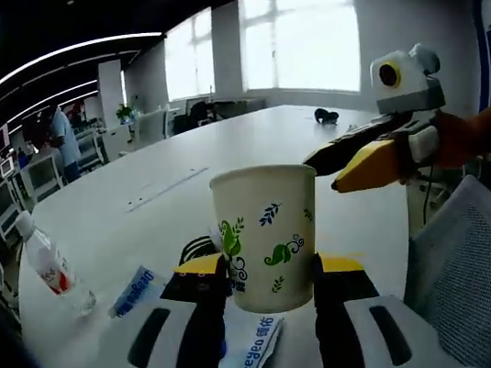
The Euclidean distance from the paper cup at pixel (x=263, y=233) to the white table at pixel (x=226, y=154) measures 24.9 inches.
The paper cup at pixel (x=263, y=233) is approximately 2.1 inches in width.
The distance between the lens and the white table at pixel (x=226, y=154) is 27.6 inches.
